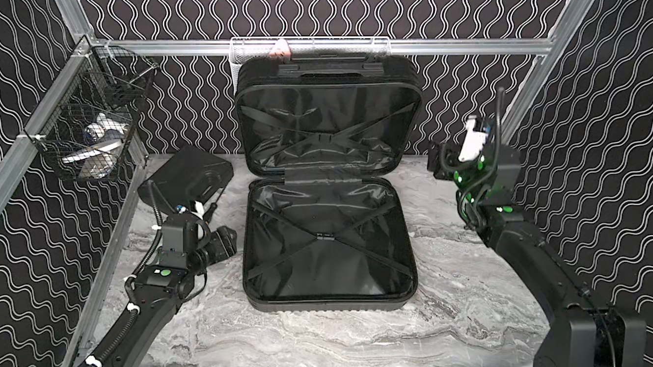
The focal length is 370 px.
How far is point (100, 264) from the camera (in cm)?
103.1
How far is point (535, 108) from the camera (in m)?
1.05
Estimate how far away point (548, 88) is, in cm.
99.3
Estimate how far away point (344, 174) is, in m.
1.06
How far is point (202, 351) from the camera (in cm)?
84.2
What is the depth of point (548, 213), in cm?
97.5
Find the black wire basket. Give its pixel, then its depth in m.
(84, 130), 0.855 m
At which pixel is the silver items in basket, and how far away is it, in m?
(98, 155), 0.749 m
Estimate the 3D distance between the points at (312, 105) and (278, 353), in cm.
59.9
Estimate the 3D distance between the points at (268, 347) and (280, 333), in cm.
4.0
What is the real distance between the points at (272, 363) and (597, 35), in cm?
104.1
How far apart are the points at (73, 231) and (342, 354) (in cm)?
71.5
